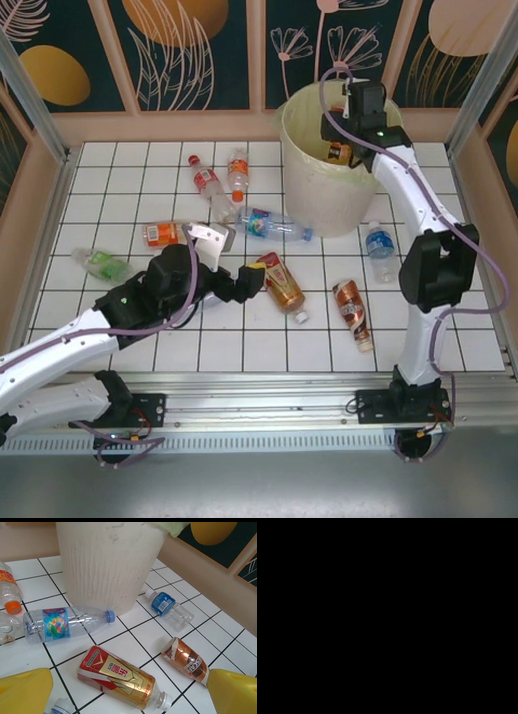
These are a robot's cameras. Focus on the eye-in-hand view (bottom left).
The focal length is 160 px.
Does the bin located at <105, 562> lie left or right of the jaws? left
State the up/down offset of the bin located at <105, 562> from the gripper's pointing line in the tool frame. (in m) up by 0.035 m
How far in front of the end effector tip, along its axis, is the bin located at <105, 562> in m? 0.250 m
